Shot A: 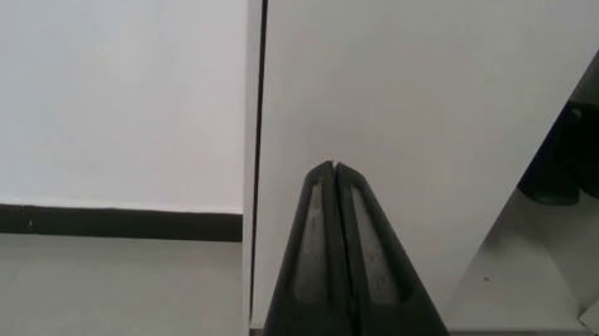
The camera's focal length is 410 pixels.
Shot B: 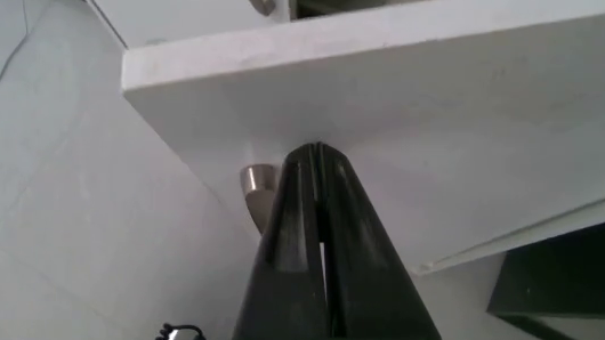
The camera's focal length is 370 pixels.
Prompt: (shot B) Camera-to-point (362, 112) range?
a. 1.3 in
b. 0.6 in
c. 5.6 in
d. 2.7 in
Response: c

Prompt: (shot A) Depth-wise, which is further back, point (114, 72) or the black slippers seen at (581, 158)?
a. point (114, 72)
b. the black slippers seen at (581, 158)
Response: a

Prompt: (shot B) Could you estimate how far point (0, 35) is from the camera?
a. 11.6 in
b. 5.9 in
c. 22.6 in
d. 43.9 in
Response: d

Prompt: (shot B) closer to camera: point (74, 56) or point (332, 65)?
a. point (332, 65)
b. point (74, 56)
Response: a

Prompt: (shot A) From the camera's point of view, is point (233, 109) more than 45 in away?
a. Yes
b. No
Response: b

